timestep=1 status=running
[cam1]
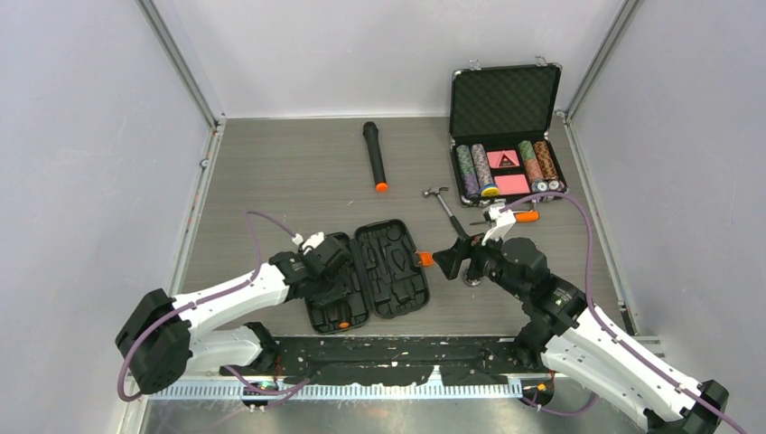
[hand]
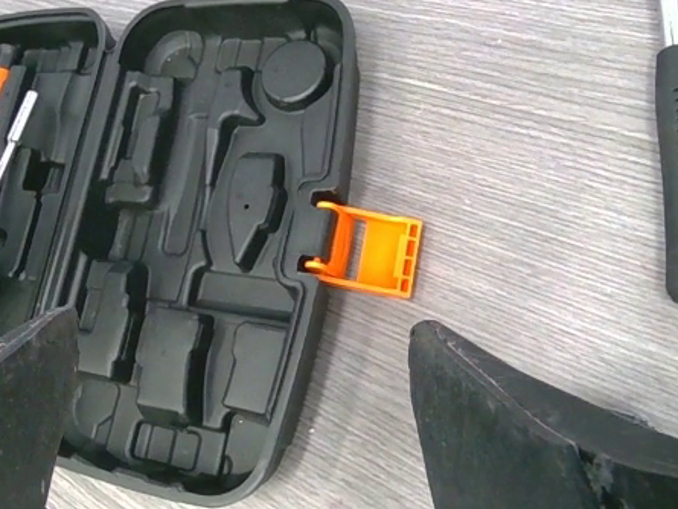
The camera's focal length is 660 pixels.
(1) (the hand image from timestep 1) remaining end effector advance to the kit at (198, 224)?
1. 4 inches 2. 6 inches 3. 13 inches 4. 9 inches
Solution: 2.
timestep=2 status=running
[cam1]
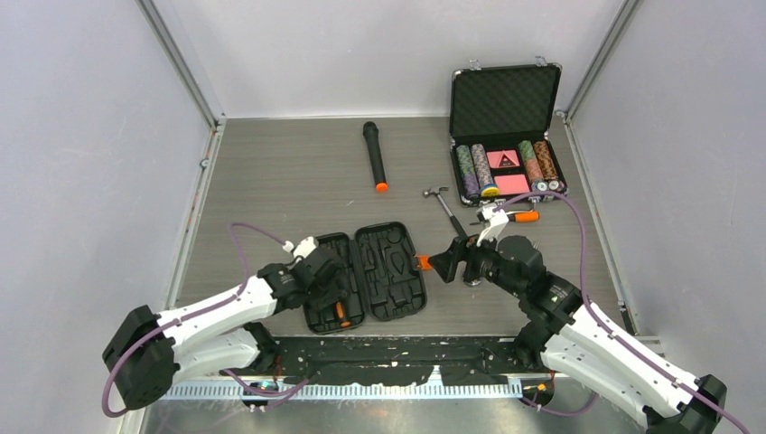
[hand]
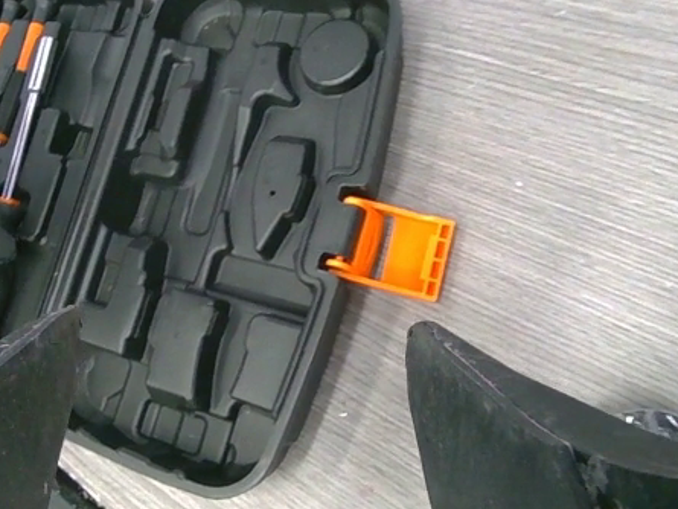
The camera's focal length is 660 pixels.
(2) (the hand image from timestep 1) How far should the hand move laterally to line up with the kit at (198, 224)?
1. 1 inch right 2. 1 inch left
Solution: 2.
